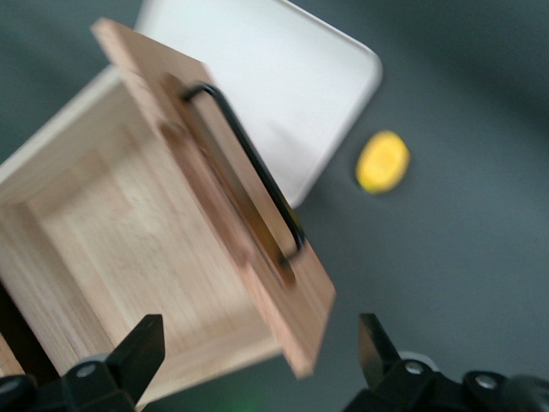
<question>Gripper needs to go left or right to reach the handle?</question>
<answer>right</answer>
<question>Project the fingertip-to-yellow lemon vector onto the approach axis: how long is it? Roughly is fine. Don't use digits.</question>
<answer>thirty centimetres</answer>
<question>in my own camera frame should I move up or down so I'm pointing straight at the yellow lemon</question>
<answer>up</answer>
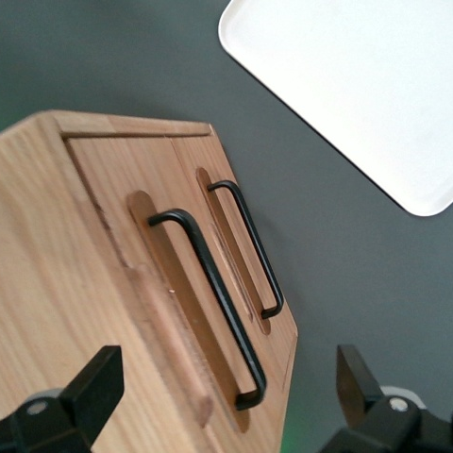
<question>Project the fingertip-to-handle seen at (247, 400) vector onto the approach axis: how long is it? Roughly is fine. Don't use digits.</question>
<answer>twelve centimetres</answer>
<question>in my own camera frame should I move up or down so I'm pointing straight at the handle seen at (247, 400)</question>
<answer>down</answer>
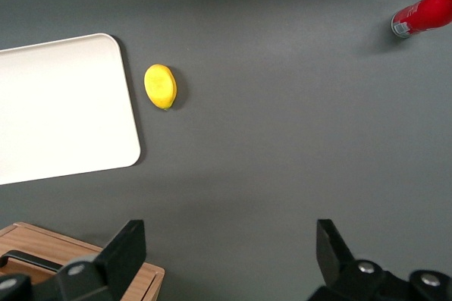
<question>Project the fingertip-to-yellow fruit vector onto the approach axis: how long is it? Roughly is fine. Don't use digits.</question>
<answer>forty centimetres</answer>
<question>in my own camera frame should I move up or down so I'm pointing straight at the yellow fruit</question>
<answer>up</answer>
